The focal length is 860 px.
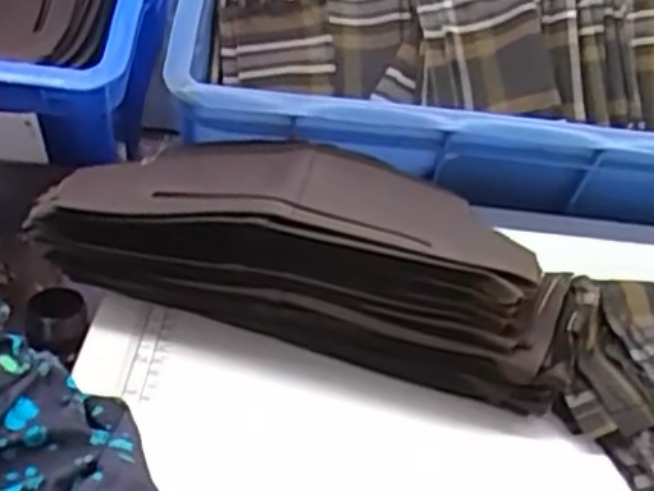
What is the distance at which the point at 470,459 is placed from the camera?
1.482 feet

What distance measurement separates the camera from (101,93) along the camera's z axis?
0.596 m

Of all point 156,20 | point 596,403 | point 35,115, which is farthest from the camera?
point 156,20

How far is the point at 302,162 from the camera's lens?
1.897 feet

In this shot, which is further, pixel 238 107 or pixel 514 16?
pixel 514 16

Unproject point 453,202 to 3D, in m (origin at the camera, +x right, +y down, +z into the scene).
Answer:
(0.086, -0.029, 0.583)

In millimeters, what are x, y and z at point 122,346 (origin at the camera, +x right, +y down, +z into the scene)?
(-114, 57, 481)

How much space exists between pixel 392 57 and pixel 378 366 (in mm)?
320

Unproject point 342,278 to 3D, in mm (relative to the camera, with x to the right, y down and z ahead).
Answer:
(8, 17, 452)

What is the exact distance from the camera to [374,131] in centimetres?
62.2

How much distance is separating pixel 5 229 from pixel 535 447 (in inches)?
16.59

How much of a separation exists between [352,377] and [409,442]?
0.048 metres

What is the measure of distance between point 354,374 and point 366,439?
3.7 cm

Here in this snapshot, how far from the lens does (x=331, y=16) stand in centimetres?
74.4

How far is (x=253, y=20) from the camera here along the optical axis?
2.306 feet

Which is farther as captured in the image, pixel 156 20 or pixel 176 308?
pixel 156 20

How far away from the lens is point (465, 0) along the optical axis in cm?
71.5

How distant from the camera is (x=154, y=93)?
30.32 inches

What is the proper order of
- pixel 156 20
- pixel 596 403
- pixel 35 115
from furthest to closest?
pixel 156 20 → pixel 35 115 → pixel 596 403

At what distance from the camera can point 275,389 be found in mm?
471

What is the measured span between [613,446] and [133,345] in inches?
10.29

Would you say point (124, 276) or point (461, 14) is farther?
point (461, 14)

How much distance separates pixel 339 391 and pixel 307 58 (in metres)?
0.324
